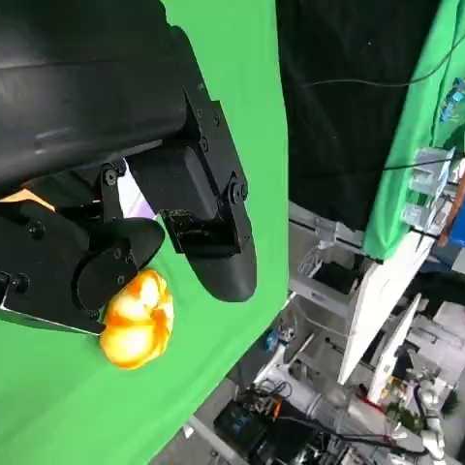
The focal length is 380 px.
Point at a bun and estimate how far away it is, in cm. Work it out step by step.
Location: (137, 320)
Opposite edges: (126, 369), (151, 270)
Apparent size = sqrt((151 - 126)^2 + (369 - 270)^2) = 102 px
True size ≈ 10.5 cm
Distance from the camera = focal length * true size / apparent size = 380 * 10.5 / 102 = 39.1 cm
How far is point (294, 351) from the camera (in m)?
3.12
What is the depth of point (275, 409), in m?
2.68
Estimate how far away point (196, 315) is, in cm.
53.5
